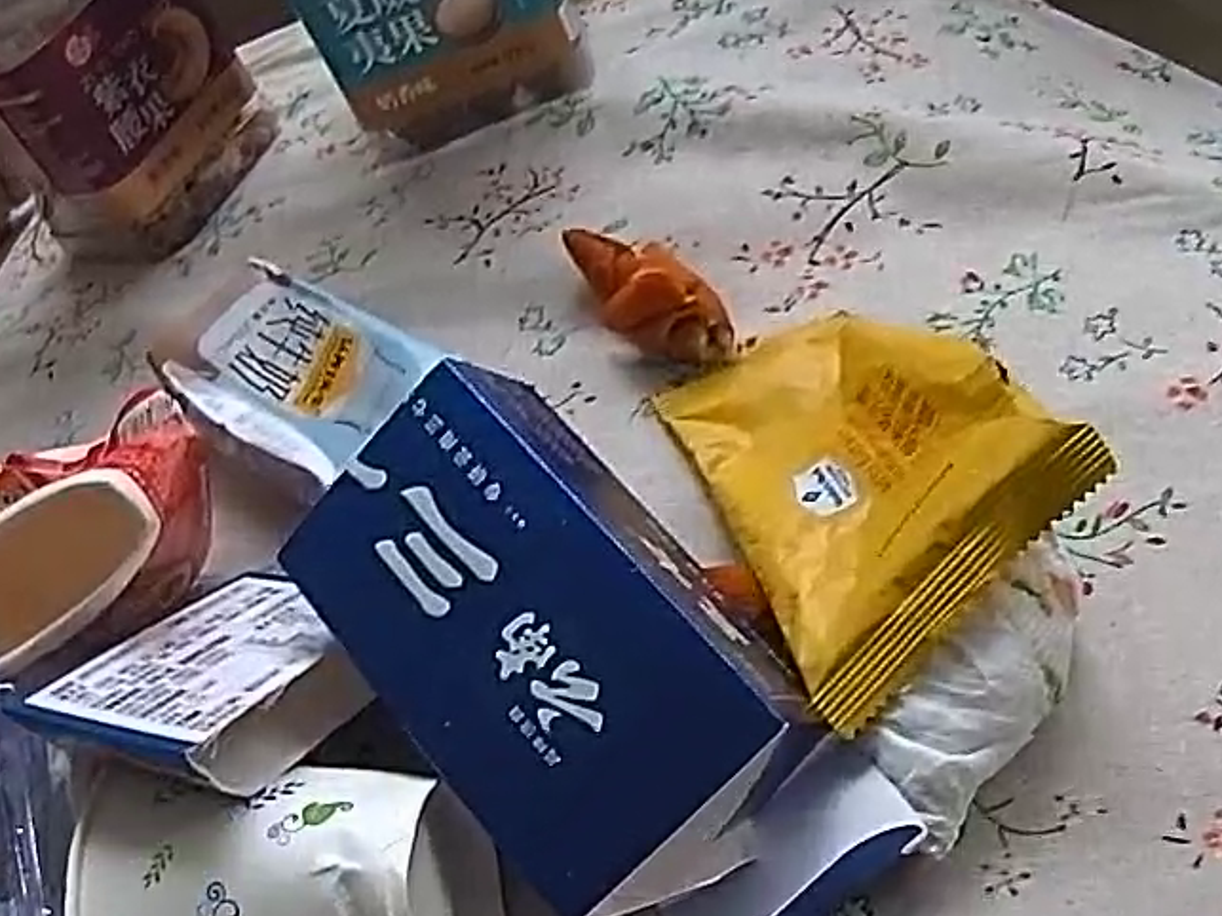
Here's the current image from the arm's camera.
Input: which direction does the yellow snack bag seen at 877,504 need to be dragged to reach the blue carton seen at 533,643, right or left?
A: left
B: right
Output: A
Input: Based on the photo, is the blue carton seen at 533,643 narrow enough to grip with fingers that open to 30 millimetres?
A: Yes
B: No
Output: B
Input: Moving the blue carton seen at 533,643 toward the yellow snack bag seen at 877,504: up or down, as seen in the picture?
A: down
B: up
Output: B
